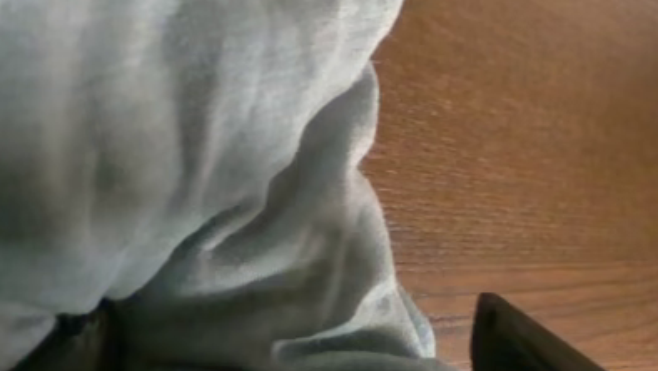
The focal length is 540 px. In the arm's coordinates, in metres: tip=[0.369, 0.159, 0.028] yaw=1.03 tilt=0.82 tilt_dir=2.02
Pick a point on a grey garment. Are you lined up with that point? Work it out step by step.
Grey garment: pixel (79, 15)
Going straight down, the gripper lands at: (291, 325)
Gap right in the image: about -0.041 m
Gap up in the image: about 0.044 m
Image right, in the arm's axes = (cos(yaw), sin(yaw)) = (cos(1.03), sin(1.03)) = (0.515, 0.857)
Image up, in the arm's axes = (-sin(yaw), cos(yaw)) = (-0.857, 0.515)
Move = gap right * image right + gap up * image up = -0.041 * (0.515, 0.857) + 0.044 * (-0.857, 0.515) = (-0.059, -0.012) m
Target = tip + move = (0.369, 0.159) + (-0.059, -0.012) = (0.310, 0.147) m
Length of the move = sqrt((-0.059)^2 + (-0.012)^2) = 0.060 m
Lined up (within 0.02 m)? 0.060 >= 0.02, so no
